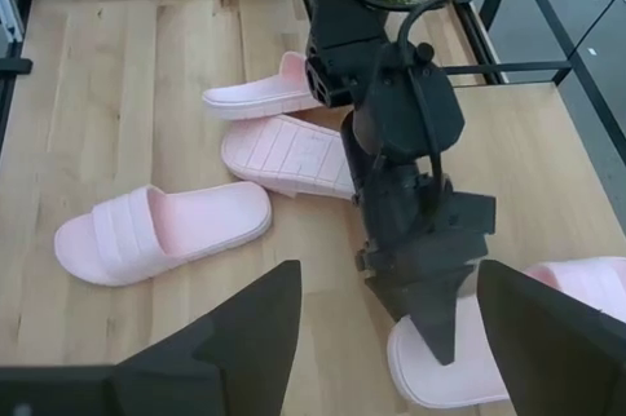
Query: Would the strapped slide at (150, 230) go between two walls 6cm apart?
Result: no
